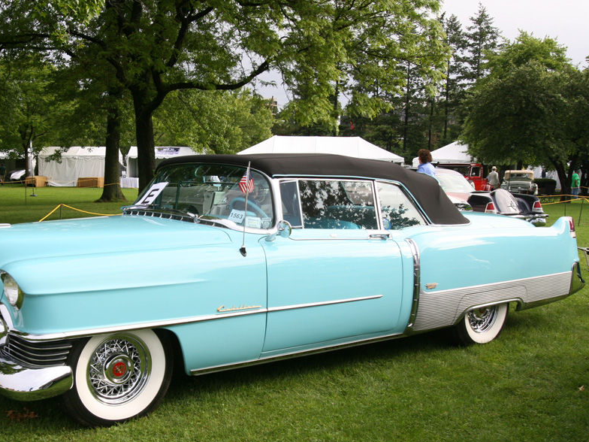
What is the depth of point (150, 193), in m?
4.816
